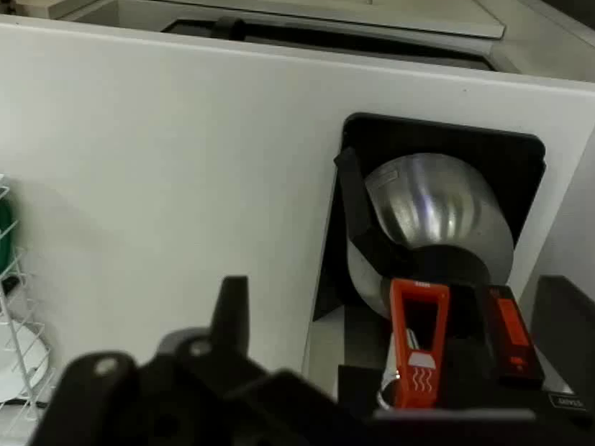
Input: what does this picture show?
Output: it's a gripper's view of a shiny metal container and a couple of small packaged-looking items next to a large plain panel.
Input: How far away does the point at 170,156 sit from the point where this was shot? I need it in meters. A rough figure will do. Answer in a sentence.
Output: From where the picture was taken, the point at 170,156 is about 0.60 m away.
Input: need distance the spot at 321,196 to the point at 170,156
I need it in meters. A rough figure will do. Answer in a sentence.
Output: The distance separating the spot at 321,196 and the point at 170,156 is roughly 0.18 m.
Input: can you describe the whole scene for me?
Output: a shiny metal rounded object with a dark handle sits against a black backing by a white panel, with a red and grey item and a black and red box in front of it. part of a white wire rack shows on the left, and dark gripper parts fill the bottom of the view. there's also a pale surface with something dark on it behind the panel.
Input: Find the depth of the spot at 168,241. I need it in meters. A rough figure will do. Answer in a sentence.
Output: The depth of the spot at 168,241 is 0.67 m.
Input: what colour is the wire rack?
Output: white
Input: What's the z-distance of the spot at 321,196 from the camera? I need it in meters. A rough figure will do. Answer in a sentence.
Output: The spot at 321,196 is at a depth of 0.62 m.
